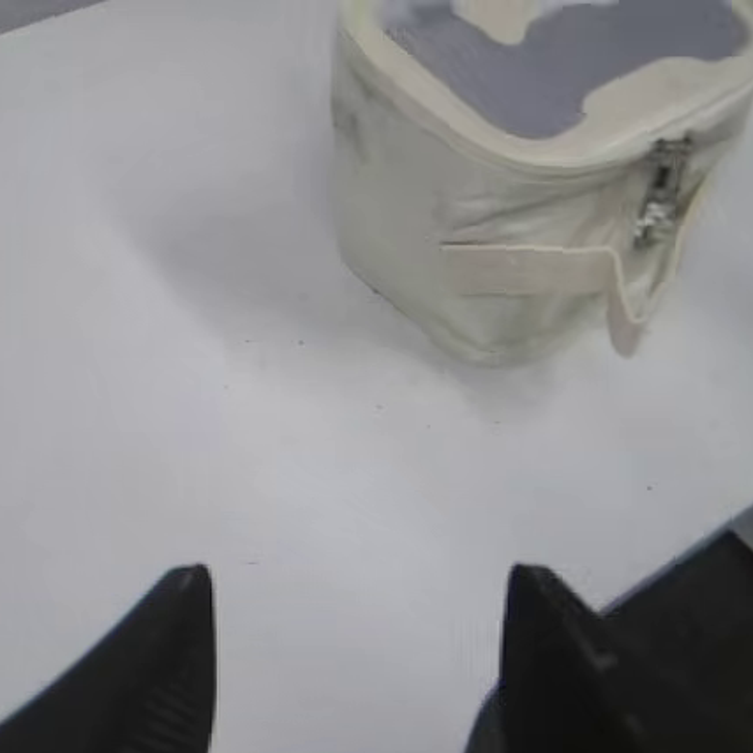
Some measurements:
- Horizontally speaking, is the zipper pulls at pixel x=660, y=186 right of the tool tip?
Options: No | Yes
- Yes
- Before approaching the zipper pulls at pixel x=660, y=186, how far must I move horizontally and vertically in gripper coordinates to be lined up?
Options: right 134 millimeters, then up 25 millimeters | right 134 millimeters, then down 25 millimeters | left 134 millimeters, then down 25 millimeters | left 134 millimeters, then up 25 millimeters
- right 134 millimeters, then up 25 millimeters
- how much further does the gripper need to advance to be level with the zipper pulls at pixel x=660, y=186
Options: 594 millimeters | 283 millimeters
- 283 millimeters
